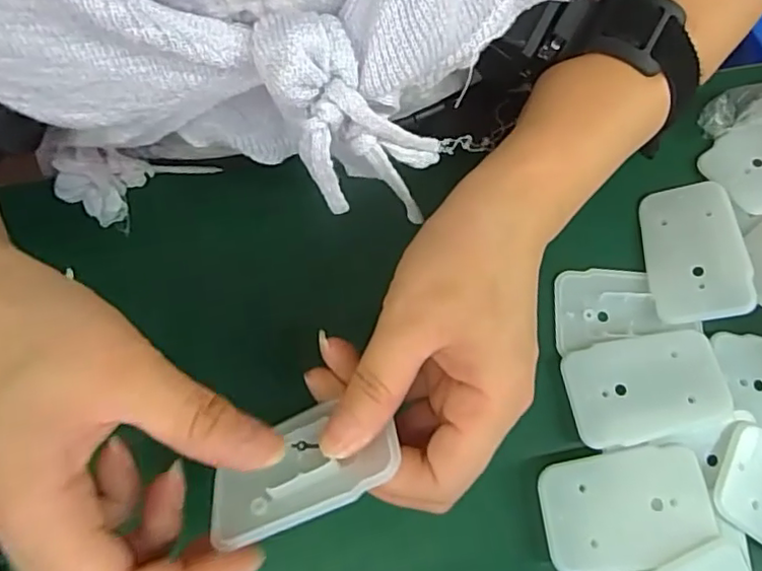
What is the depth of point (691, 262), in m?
0.290
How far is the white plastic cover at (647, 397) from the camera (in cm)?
26.9
